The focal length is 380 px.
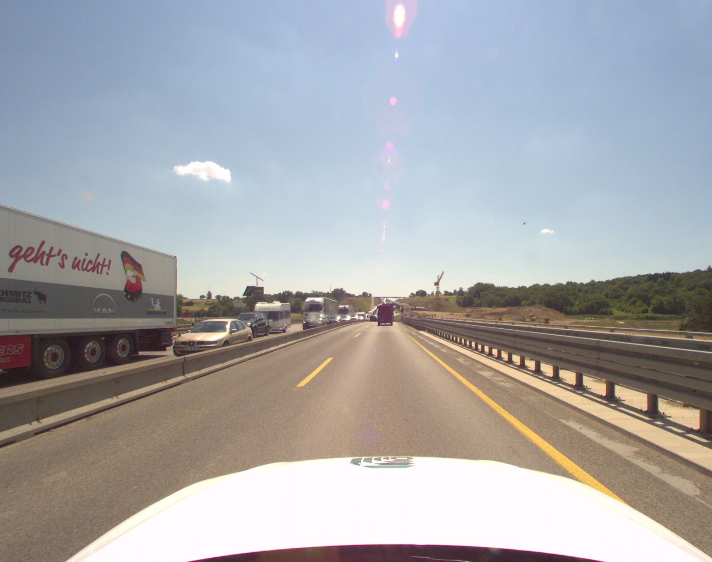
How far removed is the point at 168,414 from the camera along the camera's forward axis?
605cm

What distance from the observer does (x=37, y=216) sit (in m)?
9.78

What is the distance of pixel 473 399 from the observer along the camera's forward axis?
653cm

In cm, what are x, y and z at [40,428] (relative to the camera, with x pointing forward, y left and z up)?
(512, 409, -191)

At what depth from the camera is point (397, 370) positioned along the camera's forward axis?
10281 millimetres

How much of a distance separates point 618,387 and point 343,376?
578cm

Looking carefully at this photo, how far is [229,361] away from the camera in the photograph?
11614 millimetres

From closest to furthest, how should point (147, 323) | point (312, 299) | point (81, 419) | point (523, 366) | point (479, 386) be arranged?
point (81, 419) < point (479, 386) < point (523, 366) < point (147, 323) < point (312, 299)

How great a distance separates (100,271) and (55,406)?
723cm

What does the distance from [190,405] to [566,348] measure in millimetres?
6931

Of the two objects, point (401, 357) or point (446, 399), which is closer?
point (446, 399)

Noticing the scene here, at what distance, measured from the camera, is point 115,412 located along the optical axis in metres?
6.23

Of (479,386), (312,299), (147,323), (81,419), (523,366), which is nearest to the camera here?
(81,419)

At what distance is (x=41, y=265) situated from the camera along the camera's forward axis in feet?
32.1

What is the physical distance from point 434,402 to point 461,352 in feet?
27.0

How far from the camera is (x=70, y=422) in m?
5.62

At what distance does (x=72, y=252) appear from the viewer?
35.4 ft

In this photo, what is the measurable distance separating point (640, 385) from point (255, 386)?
272 inches

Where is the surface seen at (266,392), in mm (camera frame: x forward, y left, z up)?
(7466, 1727, -2167)

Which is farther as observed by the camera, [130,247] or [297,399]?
[130,247]

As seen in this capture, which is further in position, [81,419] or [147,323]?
[147,323]

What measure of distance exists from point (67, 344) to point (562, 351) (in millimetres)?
12093

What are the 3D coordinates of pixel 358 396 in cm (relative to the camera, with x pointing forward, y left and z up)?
(694, -7, -210)
